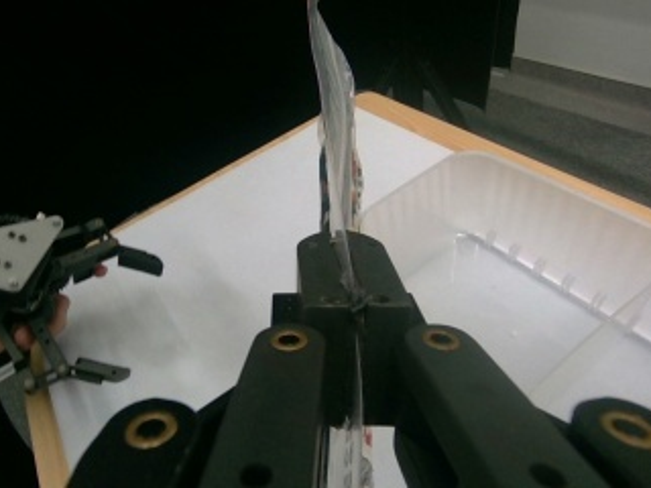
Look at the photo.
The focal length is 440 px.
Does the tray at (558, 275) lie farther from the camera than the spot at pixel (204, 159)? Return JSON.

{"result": false}

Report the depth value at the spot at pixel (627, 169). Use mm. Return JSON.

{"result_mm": 1411}

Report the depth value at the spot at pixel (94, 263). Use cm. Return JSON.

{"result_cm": 36.4}

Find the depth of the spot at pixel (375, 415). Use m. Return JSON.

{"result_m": 0.080}

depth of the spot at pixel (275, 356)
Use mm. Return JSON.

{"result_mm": 66}

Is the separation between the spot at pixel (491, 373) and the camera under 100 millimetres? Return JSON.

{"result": true}

